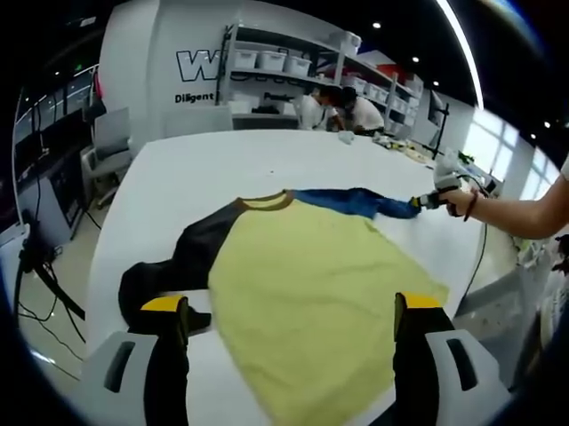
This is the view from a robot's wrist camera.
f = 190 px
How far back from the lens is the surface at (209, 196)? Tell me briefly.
Close to 0.41 m.
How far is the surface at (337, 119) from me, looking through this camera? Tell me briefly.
About 1.81 m from the camera.
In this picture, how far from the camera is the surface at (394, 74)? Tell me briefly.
2.53 m, roughly.
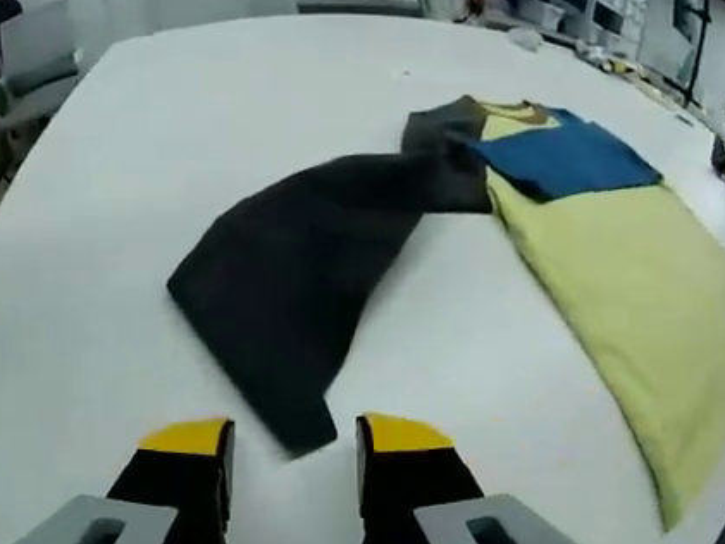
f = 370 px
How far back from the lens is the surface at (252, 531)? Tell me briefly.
Close to 0.10 m.
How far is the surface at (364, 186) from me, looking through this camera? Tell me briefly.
About 0.21 m from the camera.
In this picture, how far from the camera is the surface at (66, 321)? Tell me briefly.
0.15 m, roughly.
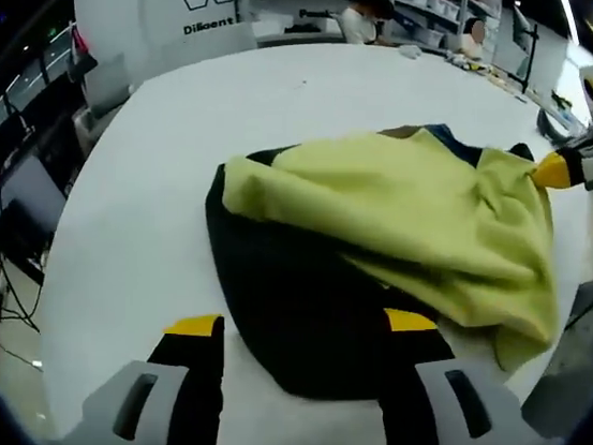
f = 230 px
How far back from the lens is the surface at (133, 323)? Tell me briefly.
Close to 0.13 m.
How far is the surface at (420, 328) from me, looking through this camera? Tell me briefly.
About 0.08 m from the camera.
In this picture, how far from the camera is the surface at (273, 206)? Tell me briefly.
0.14 m, roughly.
